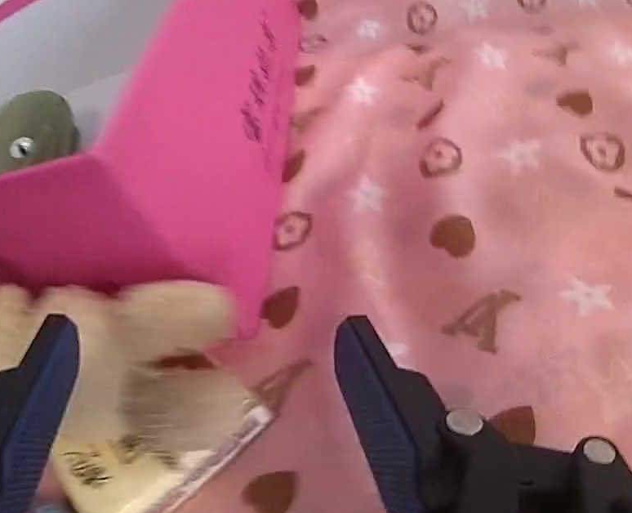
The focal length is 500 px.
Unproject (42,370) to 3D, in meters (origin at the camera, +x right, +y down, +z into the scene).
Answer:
(-0.051, 0.023, 0.085)

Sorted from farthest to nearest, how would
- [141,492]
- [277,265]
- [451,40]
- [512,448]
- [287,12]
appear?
[287,12] > [451,40] > [277,265] > [141,492] > [512,448]

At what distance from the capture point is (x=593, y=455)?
0.076m

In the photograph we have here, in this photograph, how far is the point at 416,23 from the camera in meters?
0.294

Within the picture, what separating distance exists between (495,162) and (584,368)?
0.313ft

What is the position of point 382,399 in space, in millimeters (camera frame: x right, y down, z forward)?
(13, 27, 93)

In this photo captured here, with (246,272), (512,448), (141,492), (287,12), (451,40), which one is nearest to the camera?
(512,448)

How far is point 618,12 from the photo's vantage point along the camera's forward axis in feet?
0.799

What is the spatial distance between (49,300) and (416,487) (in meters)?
0.128

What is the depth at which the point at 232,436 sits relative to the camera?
0.154 meters

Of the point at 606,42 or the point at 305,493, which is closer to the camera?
the point at 305,493

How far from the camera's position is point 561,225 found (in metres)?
0.175

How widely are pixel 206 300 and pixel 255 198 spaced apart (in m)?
0.078

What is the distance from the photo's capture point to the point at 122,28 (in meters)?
0.332

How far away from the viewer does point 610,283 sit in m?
0.155

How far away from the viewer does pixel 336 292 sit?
7.62 inches

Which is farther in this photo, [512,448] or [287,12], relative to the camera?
[287,12]

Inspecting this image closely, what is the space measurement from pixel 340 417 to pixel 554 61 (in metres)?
0.205

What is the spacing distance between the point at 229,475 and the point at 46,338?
9.3 centimetres

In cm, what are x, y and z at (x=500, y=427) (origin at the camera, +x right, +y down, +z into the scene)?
(6.0, 5.4, 14.4)

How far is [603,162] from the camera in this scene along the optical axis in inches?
7.22

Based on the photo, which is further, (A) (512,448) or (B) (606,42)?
(B) (606,42)

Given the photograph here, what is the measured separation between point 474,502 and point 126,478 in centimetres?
12.0
